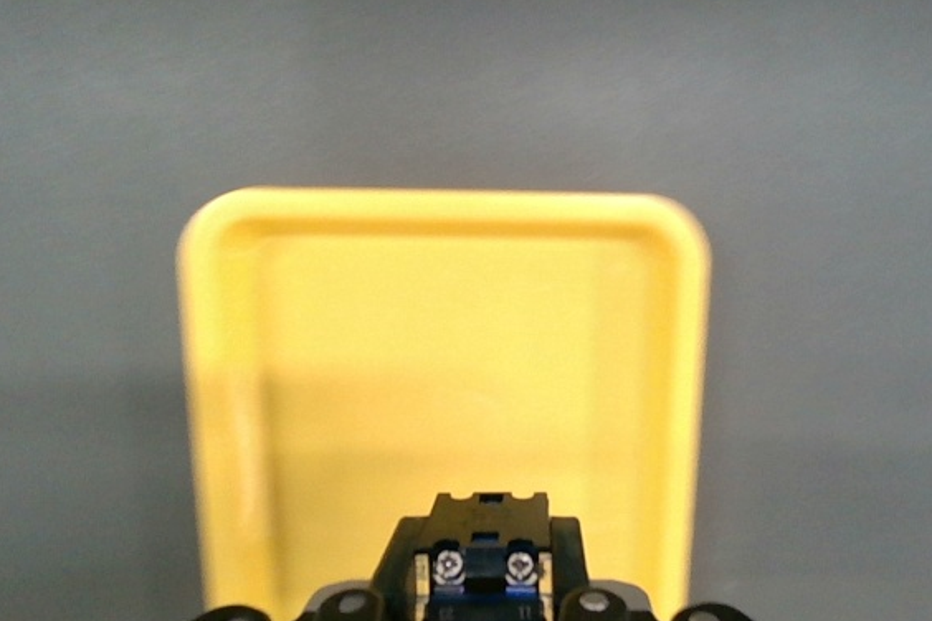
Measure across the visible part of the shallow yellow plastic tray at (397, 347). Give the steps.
True size ≈ 26.7 cm
Edge pixels: (190, 406), (699, 406)
Size in the image = 699 − 190 = 509 px
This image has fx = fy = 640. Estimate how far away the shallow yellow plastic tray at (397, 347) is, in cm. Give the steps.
Depth = focal length × true size / size in the image = 640 × 26.7 / 509 = 33.6 cm
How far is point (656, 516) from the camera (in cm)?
36.4
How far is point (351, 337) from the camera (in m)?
0.356
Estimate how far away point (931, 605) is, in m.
0.408
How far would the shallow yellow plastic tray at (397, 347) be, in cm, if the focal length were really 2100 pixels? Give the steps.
Depth = focal length × true size / size in the image = 2100 × 26.7 / 509 = 110.2 cm
